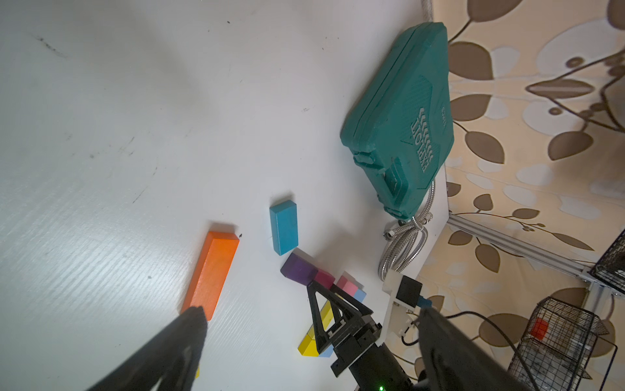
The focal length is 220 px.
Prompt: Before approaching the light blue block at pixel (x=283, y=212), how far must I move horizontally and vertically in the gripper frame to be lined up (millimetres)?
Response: 33 to the left, 43 down

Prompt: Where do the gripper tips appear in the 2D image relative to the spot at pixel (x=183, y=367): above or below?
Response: above

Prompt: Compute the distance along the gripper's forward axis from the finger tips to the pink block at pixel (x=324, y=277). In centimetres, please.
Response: 18.9

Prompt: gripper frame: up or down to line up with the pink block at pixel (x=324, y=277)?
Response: down

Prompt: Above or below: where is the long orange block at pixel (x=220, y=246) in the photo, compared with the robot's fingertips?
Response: above

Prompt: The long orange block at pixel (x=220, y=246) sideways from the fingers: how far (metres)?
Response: 0.089 to the left

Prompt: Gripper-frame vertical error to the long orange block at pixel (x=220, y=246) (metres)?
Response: 0.049 down

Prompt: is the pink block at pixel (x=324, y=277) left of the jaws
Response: no

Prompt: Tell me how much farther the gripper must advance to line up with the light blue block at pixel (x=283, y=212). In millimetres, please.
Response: 153

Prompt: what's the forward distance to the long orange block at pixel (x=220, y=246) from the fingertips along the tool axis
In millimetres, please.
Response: 105

